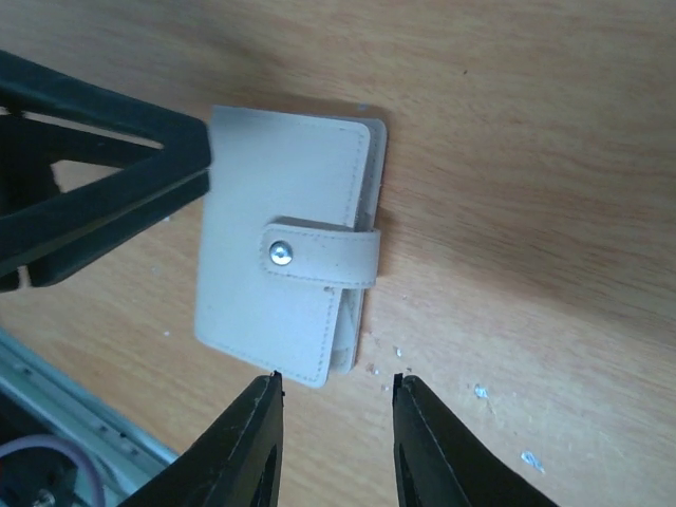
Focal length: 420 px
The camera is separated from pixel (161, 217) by 0.169 m.
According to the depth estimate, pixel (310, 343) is 0.164 m from the camera.
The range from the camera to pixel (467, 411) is 0.159 m.
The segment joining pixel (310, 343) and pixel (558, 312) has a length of 0.091 m.
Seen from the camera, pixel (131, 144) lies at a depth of 0.166 m.
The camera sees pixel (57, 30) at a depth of 0.226 m.
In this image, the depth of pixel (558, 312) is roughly 0.142 m.
